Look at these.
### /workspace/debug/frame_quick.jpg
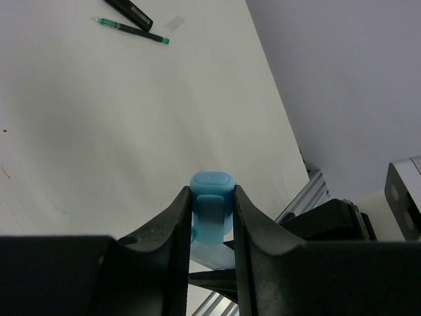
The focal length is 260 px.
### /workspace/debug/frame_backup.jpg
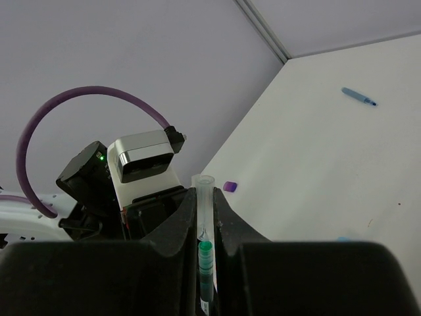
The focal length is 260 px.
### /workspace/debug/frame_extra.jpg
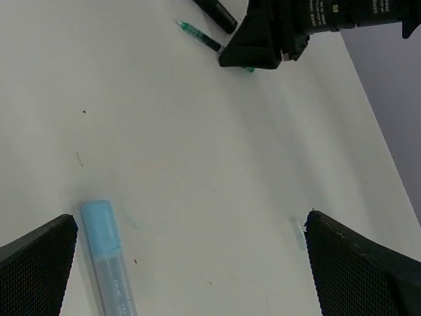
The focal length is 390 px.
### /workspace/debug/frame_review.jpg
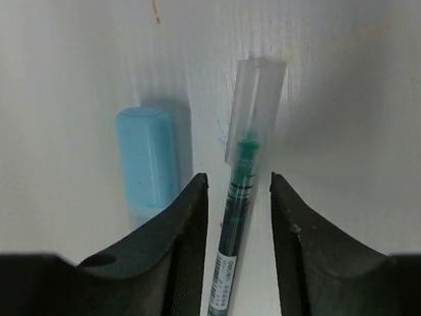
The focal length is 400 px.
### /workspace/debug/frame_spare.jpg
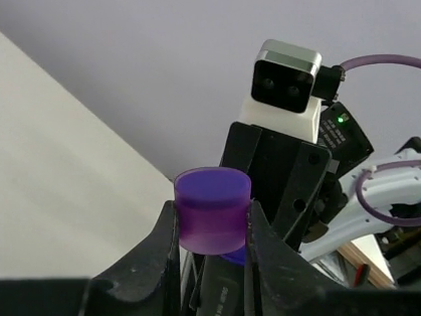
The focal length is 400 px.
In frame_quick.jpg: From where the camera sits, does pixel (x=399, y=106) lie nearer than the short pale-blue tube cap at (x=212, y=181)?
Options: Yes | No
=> No
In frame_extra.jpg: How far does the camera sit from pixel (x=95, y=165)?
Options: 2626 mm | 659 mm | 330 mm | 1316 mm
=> 330 mm
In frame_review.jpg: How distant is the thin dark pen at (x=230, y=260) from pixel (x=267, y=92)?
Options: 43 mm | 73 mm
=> 73 mm
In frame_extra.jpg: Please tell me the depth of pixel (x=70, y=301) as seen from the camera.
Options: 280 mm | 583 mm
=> 280 mm
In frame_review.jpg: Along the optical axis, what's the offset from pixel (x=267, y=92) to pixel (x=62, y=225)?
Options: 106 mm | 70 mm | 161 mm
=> 70 mm
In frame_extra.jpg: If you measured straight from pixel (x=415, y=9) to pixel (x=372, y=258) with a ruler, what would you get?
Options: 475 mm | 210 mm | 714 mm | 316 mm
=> 316 mm
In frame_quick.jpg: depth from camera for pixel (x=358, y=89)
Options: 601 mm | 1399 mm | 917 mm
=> 601 mm
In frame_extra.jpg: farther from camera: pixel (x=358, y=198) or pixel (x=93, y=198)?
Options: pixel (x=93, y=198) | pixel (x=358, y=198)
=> pixel (x=358, y=198)
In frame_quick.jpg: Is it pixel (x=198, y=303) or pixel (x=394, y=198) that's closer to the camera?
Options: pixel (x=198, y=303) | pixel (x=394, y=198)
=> pixel (x=394, y=198)
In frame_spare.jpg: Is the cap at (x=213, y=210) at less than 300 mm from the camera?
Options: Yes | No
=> Yes
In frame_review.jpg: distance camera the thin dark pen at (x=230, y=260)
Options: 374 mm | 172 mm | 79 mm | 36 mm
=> 172 mm
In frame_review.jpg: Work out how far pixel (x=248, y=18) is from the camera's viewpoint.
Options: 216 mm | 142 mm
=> 142 mm
